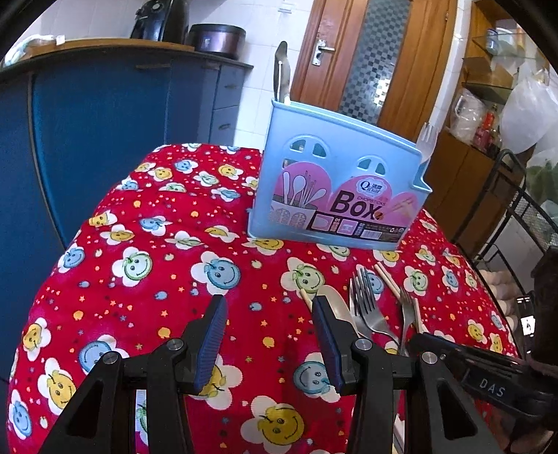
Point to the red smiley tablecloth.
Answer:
(165, 269)

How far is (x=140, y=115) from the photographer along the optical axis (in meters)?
0.50

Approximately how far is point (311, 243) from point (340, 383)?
17.1 cm

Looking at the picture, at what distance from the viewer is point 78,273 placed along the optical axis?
137mm

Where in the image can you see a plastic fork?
(425,140)

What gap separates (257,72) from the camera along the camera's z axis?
1.16 metres

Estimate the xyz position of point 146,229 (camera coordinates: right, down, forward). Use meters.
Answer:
(-0.140, 0.001, 0.211)

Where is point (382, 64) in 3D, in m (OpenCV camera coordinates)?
(0.615, -0.971, 0.994)

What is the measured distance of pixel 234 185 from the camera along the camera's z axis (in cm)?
32.3

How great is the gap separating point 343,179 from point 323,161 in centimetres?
2.4

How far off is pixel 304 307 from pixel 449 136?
1308mm

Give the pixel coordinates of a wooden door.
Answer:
[371,55]

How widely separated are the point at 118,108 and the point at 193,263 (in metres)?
0.52

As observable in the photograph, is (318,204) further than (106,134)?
No

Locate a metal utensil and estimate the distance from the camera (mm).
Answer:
[282,74], 186 mm

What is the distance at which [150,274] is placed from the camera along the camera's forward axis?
0.16 m

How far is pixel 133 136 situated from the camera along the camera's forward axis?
0.51 meters

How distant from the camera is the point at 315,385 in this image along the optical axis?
125 millimetres

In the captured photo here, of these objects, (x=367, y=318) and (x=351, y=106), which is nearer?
(x=367, y=318)

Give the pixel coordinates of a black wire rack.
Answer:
[515,218]

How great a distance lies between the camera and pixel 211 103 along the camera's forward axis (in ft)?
2.99

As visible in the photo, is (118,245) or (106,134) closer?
(118,245)
